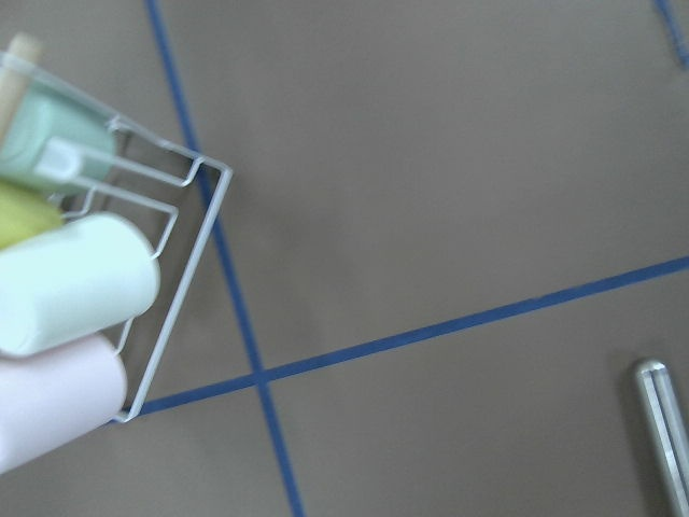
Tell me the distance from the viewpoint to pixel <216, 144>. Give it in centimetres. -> 41.8 cm
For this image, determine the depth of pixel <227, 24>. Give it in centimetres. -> 42.0 cm
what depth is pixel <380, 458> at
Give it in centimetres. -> 40.2 cm
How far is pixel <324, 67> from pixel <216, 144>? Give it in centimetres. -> 11.0 cm
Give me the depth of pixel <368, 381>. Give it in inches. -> 15.9 in
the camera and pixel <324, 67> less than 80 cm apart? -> Yes
